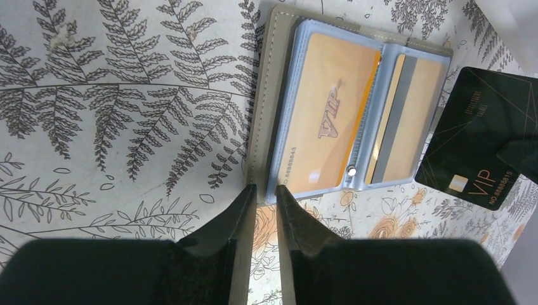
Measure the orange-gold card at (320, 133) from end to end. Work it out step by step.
Actual span: about 8.5 cm
Endpoints: (305, 192), (346, 41)
Apparent span = sqrt((346 - 305)^2 + (192 - 41)^2) = 156 px
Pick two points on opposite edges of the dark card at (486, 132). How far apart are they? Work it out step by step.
Actual span: about 8.7 cm
Endpoints: (459, 197), (511, 74)
Apparent span = sqrt((511 - 459)^2 + (197 - 74)^2) = 134 px
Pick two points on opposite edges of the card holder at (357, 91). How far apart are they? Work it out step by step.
Actual span: about 9.2 cm
Endpoints: (333, 191), (374, 39)
Apparent span = sqrt((374 - 333)^2 + (191 - 39)^2) = 157 px
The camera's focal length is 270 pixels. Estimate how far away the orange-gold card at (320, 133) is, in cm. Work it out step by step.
Depth = focal length * actual span / apparent span = 270 * 8.5 / 156 = 14.7 cm
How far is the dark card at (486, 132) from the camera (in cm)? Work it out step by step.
Depth = focal length * actual span / apparent span = 270 * 8.7 / 134 = 17.5 cm
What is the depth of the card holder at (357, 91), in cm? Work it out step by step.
Depth = focal length * actual span / apparent span = 270 * 9.2 / 157 = 15.8 cm
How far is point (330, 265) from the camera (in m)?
0.036
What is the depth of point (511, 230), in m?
0.491
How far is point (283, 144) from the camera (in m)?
0.139
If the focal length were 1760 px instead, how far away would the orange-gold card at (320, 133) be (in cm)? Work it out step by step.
Depth = focal length * actual span / apparent span = 1760 * 8.5 / 156 = 95.9 cm
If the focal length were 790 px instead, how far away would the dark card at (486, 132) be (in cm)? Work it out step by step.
Depth = focal length * actual span / apparent span = 790 * 8.7 / 134 = 51.3 cm
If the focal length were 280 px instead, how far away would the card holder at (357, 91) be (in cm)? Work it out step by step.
Depth = focal length * actual span / apparent span = 280 * 9.2 / 157 = 16.4 cm
